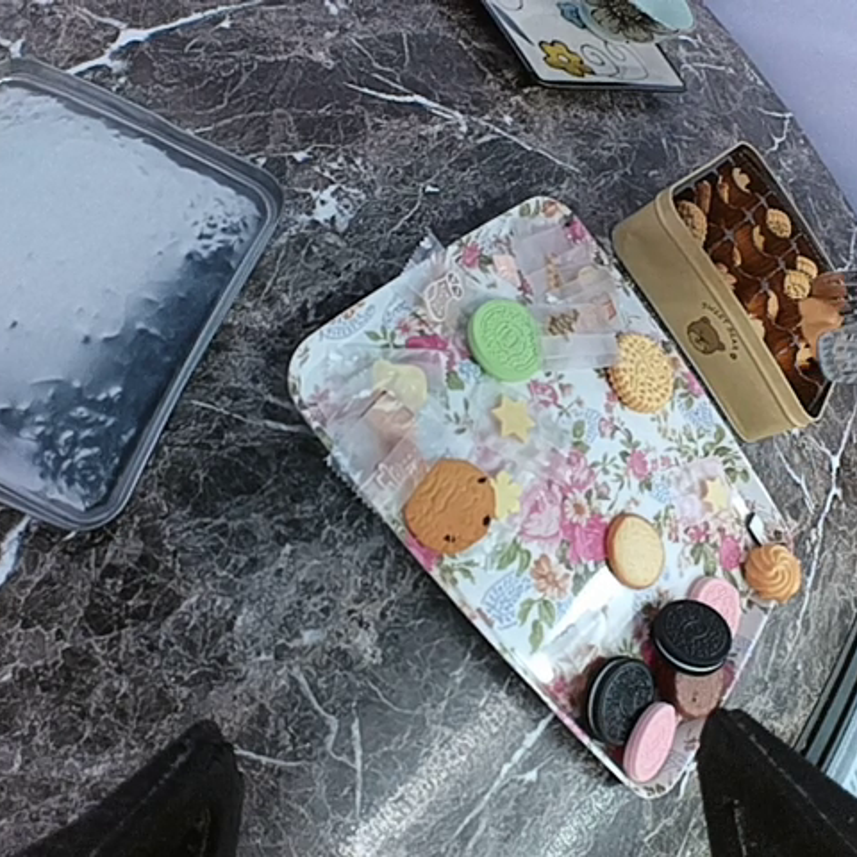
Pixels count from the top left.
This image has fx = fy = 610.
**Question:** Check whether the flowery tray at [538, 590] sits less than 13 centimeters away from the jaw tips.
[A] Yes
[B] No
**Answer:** B

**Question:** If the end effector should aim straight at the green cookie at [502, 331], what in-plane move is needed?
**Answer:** Right 1.9 centimeters, then up 0.8 centimeters

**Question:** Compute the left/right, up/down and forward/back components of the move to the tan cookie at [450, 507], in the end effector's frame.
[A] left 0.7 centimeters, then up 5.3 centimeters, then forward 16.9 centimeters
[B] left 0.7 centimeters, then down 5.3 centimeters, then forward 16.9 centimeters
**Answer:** B

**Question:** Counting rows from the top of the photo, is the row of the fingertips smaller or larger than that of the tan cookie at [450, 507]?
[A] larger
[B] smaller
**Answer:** A

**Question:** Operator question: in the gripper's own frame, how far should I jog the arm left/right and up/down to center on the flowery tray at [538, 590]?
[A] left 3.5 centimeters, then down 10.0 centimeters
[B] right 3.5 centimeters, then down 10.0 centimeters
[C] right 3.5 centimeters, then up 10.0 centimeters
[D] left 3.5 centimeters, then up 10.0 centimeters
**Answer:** B

